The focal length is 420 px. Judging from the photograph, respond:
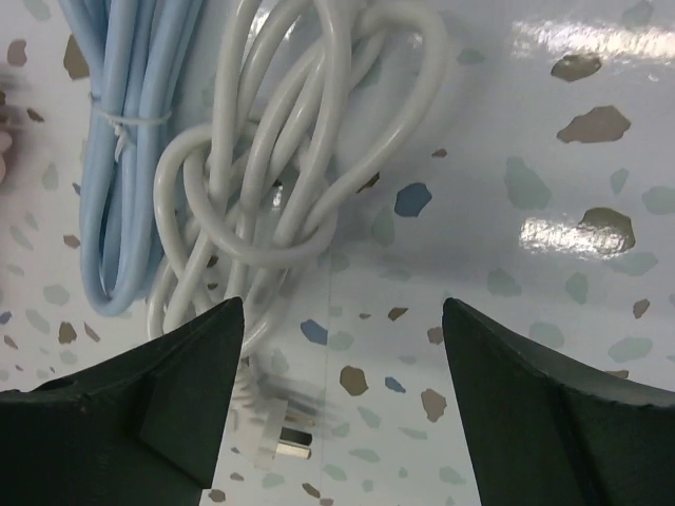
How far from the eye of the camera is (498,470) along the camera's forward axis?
0.096m

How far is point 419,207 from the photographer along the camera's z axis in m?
0.162

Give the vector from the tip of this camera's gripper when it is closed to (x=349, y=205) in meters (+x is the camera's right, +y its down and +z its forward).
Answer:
(0.003, -0.040, 0.019)

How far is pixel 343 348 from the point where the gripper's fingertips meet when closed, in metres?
0.057

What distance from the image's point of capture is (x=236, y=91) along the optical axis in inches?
5.54

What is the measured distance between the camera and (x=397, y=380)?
0.660 ft

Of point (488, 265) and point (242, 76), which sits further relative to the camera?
point (488, 265)

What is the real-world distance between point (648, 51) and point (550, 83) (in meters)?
0.027

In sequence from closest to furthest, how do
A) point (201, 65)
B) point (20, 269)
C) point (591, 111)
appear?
point (591, 111) < point (201, 65) < point (20, 269)

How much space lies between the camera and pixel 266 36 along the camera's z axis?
137 millimetres

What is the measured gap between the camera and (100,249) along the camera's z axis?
0.618ft

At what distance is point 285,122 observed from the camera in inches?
5.75

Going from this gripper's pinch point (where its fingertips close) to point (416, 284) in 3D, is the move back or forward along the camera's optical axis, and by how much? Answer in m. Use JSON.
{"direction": "forward", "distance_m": 0.027}

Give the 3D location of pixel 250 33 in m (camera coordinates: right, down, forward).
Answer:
(-0.035, -0.082, 0.149)

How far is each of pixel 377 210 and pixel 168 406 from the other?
0.107 metres

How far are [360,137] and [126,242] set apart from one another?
102mm

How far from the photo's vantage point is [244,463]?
10.22 inches

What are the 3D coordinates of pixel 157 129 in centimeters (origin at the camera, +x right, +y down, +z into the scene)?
(-7.0, -4.9, 15.4)

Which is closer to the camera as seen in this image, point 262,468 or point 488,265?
point 488,265

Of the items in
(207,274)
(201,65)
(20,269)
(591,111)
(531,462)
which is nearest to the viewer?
(531,462)

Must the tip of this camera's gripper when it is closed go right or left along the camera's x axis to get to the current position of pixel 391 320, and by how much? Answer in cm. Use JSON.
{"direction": "right", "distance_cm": 2.2}

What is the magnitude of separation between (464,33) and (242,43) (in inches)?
2.86

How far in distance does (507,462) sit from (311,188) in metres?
0.097

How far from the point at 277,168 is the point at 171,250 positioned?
0.053 m

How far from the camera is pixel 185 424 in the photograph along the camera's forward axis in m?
0.097

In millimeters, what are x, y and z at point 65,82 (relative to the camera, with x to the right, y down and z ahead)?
(-120, -76, 176)

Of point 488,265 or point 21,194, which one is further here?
point 21,194
